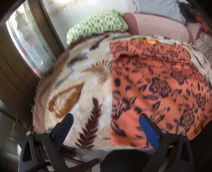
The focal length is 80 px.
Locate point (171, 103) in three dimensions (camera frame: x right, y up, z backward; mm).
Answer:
(177, -33, -165)

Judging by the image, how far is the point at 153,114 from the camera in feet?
0.549

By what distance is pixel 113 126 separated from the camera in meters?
0.180

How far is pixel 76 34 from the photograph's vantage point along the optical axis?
513 millimetres

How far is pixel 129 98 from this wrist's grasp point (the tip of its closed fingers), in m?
0.085

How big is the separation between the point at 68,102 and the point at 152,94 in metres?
0.259

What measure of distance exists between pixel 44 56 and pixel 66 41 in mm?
471

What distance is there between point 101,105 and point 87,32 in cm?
58.2

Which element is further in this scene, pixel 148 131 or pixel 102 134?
pixel 102 134

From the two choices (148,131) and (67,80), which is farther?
(67,80)

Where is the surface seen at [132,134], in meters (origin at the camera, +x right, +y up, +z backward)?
(0.062, -0.101, -0.164)

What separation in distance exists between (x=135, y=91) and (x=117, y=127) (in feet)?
0.336

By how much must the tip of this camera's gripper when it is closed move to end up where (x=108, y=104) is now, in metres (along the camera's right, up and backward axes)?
(0.007, -0.001, -0.088)

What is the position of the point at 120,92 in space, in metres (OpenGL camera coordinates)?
(0.037, -0.003, -0.197)

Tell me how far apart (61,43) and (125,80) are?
3.794 feet

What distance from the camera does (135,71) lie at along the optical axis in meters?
0.241

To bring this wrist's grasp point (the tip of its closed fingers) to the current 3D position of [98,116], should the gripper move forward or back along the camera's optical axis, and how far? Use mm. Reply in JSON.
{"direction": "forward", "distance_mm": 77}

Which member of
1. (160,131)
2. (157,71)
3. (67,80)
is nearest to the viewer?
(160,131)

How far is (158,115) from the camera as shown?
16.4 cm

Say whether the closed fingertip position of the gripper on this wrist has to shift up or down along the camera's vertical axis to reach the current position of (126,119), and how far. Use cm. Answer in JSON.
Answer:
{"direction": "down", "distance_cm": 3.0}

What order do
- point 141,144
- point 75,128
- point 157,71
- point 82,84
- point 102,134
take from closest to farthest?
1. point 141,144
2. point 102,134
3. point 75,128
4. point 157,71
5. point 82,84

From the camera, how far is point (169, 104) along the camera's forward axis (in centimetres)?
16.5

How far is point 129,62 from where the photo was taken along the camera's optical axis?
0.302m

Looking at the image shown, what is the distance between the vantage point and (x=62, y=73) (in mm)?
365

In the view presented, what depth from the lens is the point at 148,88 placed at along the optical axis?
20.3cm

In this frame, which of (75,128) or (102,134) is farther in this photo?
(75,128)

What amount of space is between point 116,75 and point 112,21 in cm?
52.4
